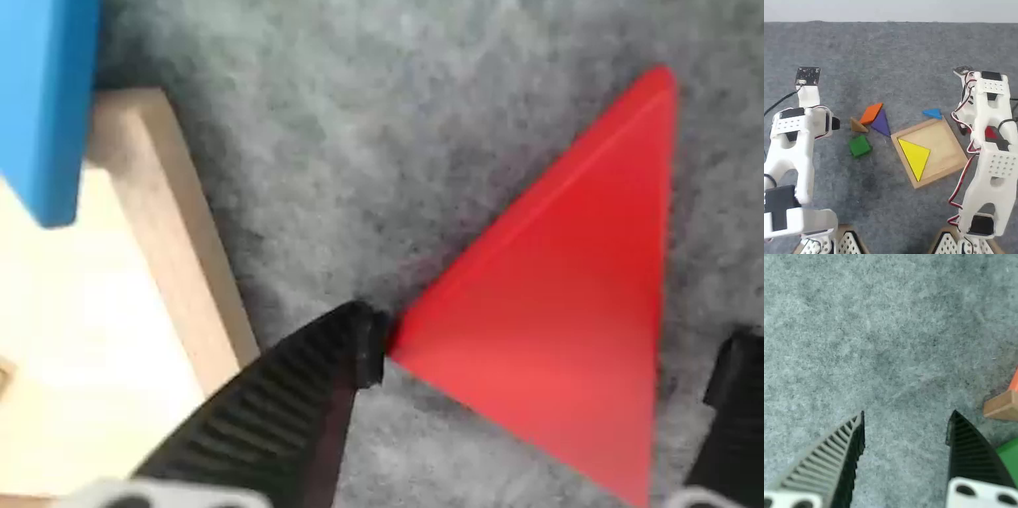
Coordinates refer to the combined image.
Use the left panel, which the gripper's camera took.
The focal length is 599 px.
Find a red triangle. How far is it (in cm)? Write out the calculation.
Position in the image: (570, 330)
Edge pixels: (446, 272), (661, 287)
Size in pixels = sqrt((661 - 446)^2 + (287 - 272)^2) = 216 px
True size ≈ 3.6 cm
Distance from the camera = focal length * true size / size in pixels = 599 * 3.6 / 216 = 10.0 cm
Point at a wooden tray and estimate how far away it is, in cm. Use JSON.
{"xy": [165, 223], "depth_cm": 9.8}
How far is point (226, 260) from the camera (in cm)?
11.1
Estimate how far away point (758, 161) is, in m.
0.093
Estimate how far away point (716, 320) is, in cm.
11.0
